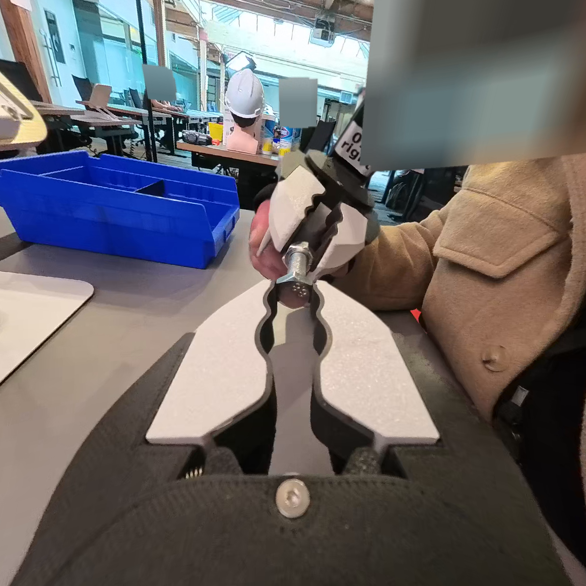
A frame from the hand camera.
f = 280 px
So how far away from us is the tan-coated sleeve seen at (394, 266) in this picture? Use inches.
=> 14.6
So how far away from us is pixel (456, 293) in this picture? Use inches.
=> 11.6
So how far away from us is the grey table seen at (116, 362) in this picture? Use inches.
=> 10.0
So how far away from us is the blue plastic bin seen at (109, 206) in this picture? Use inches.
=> 14.6
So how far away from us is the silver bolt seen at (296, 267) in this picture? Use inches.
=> 5.6
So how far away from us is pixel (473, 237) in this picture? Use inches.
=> 11.0
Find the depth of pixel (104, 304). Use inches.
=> 12.6
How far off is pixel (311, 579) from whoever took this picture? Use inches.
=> 1.5
